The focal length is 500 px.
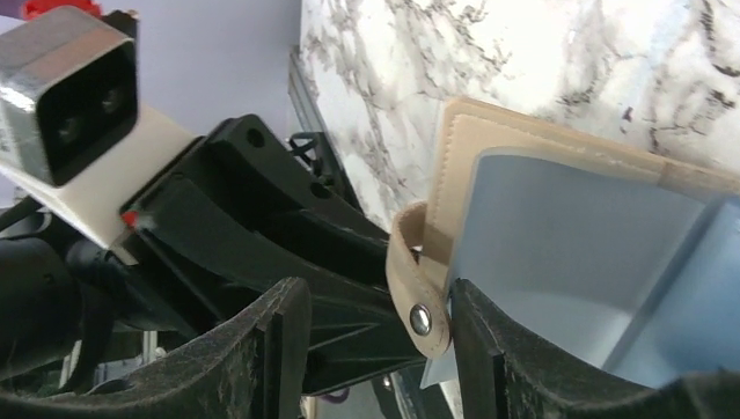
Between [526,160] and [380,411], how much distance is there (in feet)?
1.152

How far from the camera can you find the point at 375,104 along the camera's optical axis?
381 mm

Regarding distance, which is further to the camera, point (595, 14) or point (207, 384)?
point (595, 14)

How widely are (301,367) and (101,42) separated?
11.3 centimetres

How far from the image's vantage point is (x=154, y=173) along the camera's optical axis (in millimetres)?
190

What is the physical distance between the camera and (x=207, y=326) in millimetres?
189

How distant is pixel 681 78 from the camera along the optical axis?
0.438ft

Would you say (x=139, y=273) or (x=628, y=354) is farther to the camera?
(x=139, y=273)

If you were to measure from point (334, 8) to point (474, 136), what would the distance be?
1.244ft

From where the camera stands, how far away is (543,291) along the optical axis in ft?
0.488

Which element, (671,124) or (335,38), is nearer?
(671,124)

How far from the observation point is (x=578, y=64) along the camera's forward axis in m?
0.172

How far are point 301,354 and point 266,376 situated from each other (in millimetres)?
34

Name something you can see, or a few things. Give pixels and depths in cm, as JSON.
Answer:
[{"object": "blue pocket", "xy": [598, 244], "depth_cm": 14.1}]

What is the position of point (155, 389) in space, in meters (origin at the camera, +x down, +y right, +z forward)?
(0.025, -0.029, 0.070)

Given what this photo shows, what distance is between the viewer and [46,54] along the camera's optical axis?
0.144m

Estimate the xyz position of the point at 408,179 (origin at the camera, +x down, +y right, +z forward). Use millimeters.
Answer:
(-19, 26, 332)

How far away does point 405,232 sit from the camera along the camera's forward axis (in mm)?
164
